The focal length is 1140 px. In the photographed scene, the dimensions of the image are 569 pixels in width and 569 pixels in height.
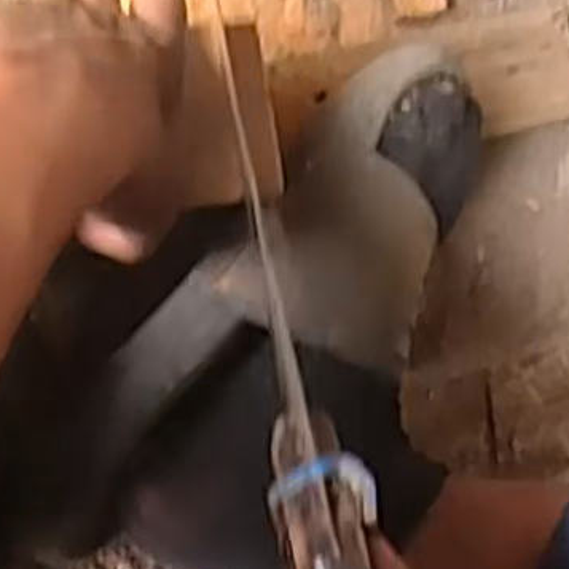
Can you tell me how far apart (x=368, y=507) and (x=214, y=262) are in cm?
17.1

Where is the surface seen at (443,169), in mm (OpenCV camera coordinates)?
(66, -47, 476)

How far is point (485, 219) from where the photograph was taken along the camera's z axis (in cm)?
57.2

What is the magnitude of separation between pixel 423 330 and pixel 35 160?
29.3 cm

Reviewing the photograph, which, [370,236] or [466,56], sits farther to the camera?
[466,56]

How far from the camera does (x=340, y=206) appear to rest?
452 millimetres

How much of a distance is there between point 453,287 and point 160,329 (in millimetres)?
172

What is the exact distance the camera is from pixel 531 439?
1.854 ft

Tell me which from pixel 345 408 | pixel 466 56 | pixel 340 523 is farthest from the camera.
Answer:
pixel 466 56

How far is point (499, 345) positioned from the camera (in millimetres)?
567

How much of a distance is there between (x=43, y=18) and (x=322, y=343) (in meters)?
0.159

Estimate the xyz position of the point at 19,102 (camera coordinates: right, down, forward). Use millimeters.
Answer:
(-71, -49, 315)

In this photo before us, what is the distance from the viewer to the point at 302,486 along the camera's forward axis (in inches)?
12.34

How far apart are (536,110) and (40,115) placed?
302 millimetres

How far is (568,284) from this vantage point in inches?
22.73

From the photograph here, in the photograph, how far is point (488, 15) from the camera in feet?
1.807

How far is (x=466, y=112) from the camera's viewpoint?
0.475 m

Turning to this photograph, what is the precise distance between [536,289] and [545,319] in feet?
0.053

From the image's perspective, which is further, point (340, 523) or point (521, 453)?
point (521, 453)

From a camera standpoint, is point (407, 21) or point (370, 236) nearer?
point (370, 236)

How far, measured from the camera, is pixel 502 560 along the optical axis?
0.415m

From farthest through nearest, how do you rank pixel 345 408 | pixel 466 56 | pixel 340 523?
pixel 466 56
pixel 345 408
pixel 340 523

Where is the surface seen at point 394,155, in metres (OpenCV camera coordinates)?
(0.044, -0.051, 0.456)
